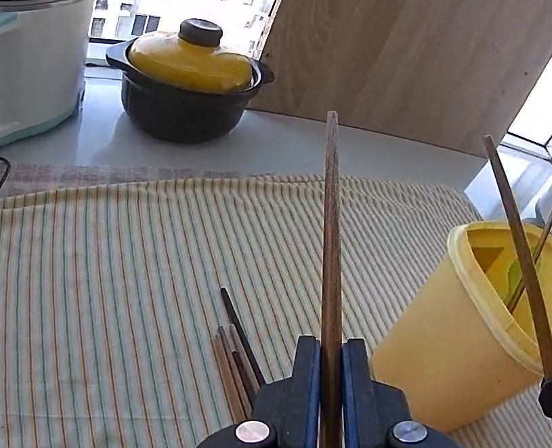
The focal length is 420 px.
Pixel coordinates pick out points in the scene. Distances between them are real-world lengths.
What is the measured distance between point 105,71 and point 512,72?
0.678 meters

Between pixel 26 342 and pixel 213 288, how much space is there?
15.0 cm

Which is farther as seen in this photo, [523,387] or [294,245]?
[294,245]

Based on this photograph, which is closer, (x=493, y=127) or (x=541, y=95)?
(x=493, y=127)

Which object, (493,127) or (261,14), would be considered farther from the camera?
(493,127)

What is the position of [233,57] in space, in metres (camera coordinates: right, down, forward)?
(-0.051, -0.186, 0.443)

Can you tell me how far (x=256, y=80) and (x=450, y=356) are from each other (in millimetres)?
366

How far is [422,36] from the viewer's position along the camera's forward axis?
555mm

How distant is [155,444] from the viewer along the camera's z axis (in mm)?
221

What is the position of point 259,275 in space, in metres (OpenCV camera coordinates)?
(-0.014, 0.043, 0.349)

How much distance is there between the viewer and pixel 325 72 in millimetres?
559

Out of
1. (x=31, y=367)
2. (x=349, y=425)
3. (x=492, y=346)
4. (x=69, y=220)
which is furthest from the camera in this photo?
(x=69, y=220)

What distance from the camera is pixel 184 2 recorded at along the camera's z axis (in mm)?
535

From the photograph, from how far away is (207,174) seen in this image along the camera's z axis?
0.429 metres

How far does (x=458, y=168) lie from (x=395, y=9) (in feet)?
1.006

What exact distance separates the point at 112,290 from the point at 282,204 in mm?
197

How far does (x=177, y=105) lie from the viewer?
15.93 inches

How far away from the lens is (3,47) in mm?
274

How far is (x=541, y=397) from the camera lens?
12.3 centimetres

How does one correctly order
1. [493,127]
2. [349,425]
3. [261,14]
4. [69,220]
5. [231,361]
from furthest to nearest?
1. [493,127]
2. [261,14]
3. [69,220]
4. [231,361]
5. [349,425]

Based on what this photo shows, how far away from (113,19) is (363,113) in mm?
407

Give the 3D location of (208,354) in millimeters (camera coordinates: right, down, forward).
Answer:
(-48, 91, 280)

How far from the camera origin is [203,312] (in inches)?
11.95
